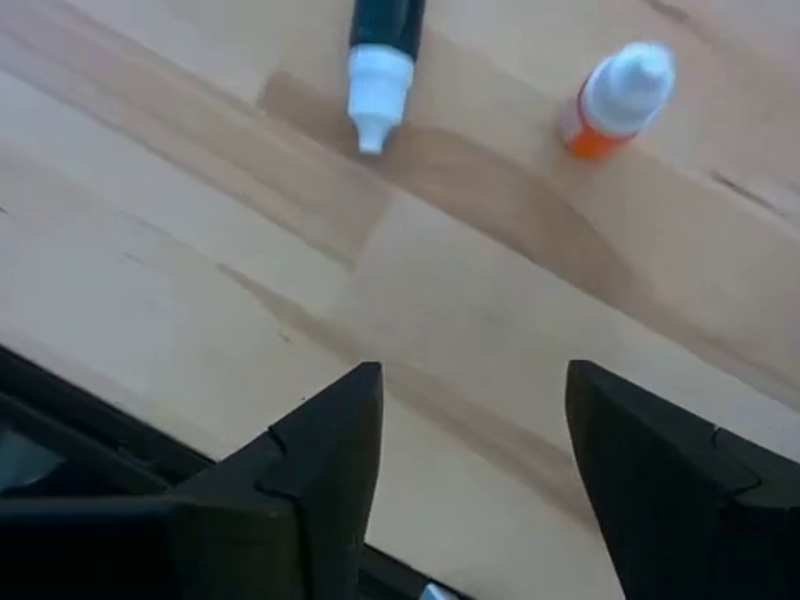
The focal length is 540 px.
Along where the gripper points, the separation between its tips and the white cap seen at x=619, y=97 is 40 millimetres.
In this camera frame, the fingers aim at the white cap seen at x=619, y=97 once they move up.
The left/right displacement of the white cap seen at x=619, y=97 relative to the tool tip is 33 millimetres to the right.
